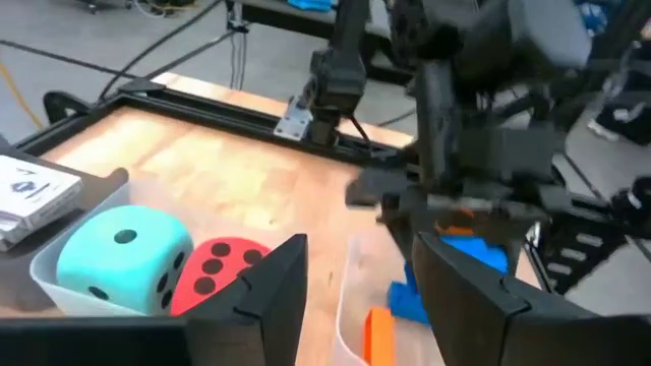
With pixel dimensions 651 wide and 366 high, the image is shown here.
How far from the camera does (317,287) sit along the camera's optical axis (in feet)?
1.255

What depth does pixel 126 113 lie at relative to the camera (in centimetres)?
58.4

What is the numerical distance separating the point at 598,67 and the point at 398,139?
348mm

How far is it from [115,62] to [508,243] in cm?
324.6

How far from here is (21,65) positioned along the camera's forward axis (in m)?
2.364

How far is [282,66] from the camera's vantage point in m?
3.159

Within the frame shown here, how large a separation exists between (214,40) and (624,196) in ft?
12.470

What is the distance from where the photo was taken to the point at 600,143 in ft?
10.976

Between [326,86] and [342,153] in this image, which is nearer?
[326,86]

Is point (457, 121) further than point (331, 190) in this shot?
No

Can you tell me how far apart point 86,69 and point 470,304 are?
10.658 feet

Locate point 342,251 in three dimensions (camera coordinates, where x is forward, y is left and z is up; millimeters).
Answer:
(434, -19, -86)

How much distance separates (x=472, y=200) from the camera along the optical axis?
0.821ft

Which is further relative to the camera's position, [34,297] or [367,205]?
[34,297]

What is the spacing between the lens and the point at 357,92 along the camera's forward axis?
21.02 inches

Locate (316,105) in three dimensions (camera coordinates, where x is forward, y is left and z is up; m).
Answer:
(0.559, 0.019, 0.138)

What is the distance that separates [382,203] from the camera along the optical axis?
240 mm

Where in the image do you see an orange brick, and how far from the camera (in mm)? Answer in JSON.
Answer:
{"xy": [379, 333], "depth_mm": 305}
